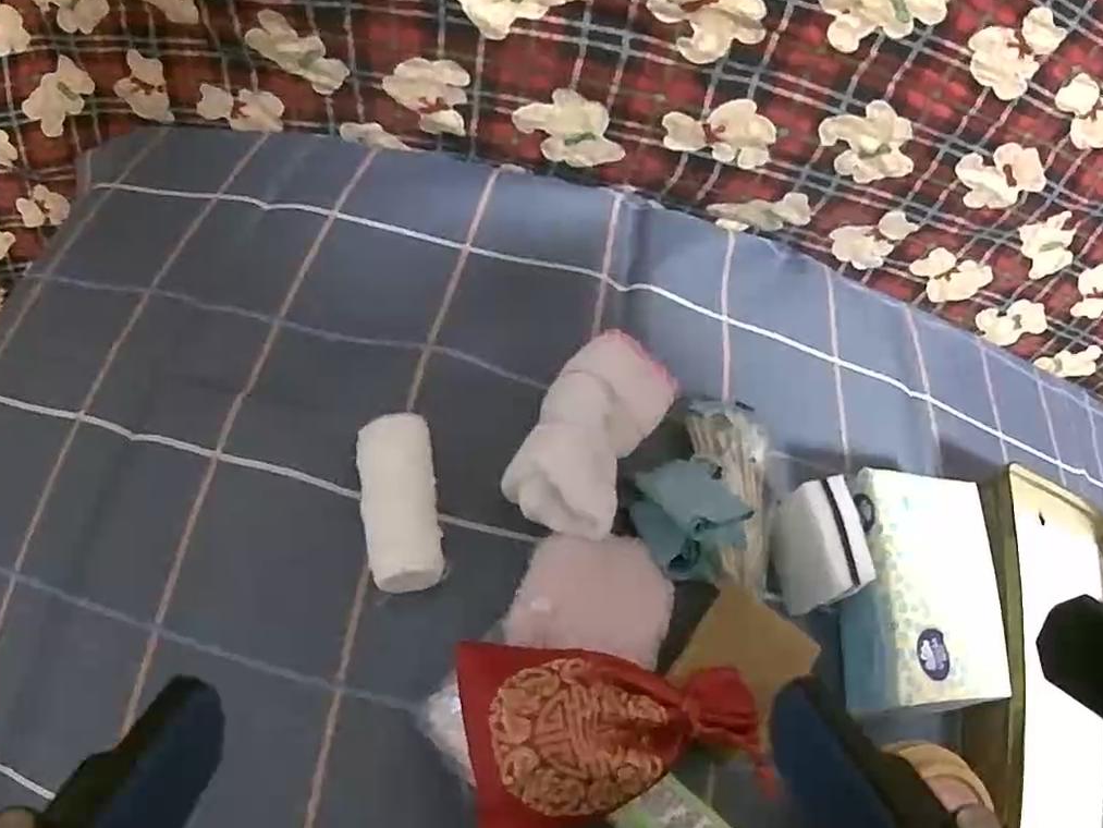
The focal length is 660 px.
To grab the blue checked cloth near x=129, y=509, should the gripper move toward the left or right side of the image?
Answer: left
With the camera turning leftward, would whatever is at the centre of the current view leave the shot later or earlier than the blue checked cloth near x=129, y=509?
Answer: earlier
